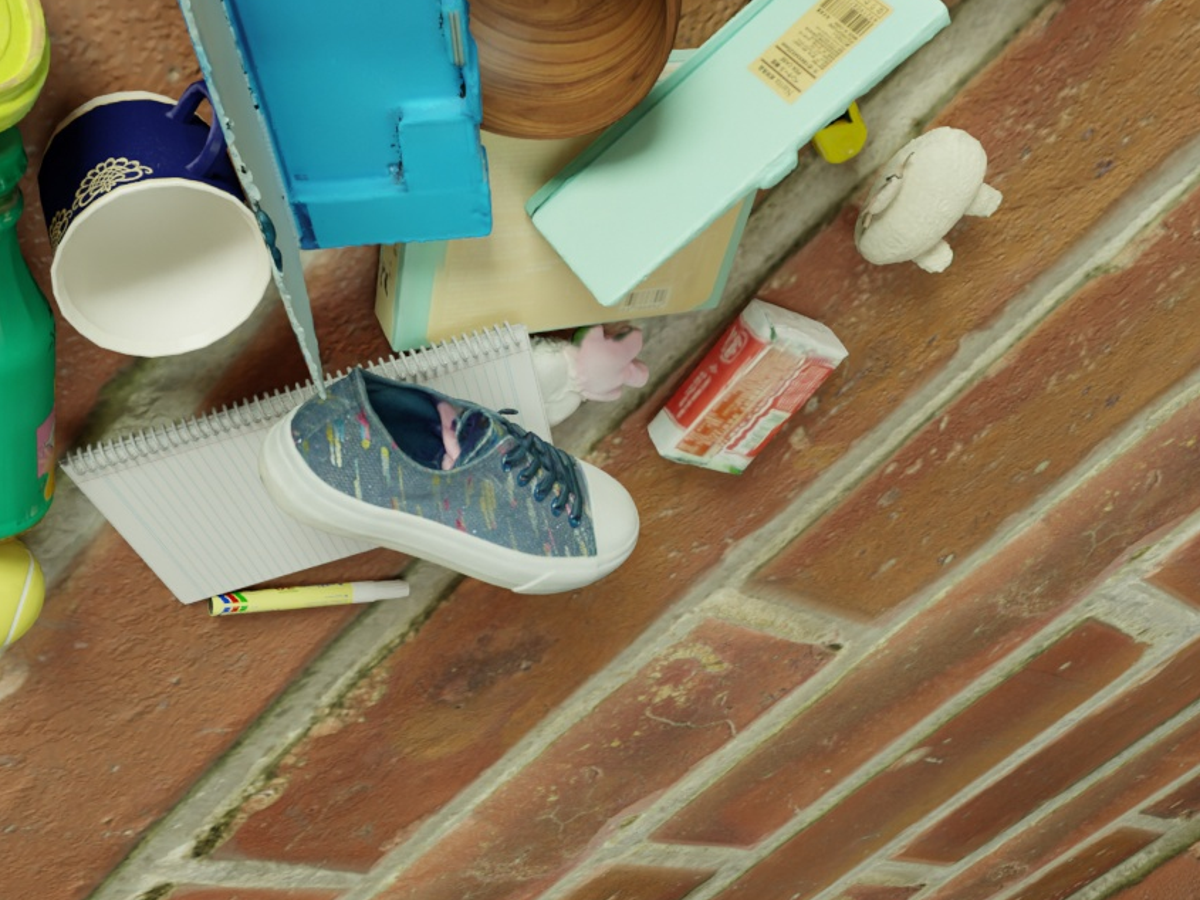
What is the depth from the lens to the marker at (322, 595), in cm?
84.1
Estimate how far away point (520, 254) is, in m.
0.633
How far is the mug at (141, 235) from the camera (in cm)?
53.9
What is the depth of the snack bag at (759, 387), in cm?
82.5
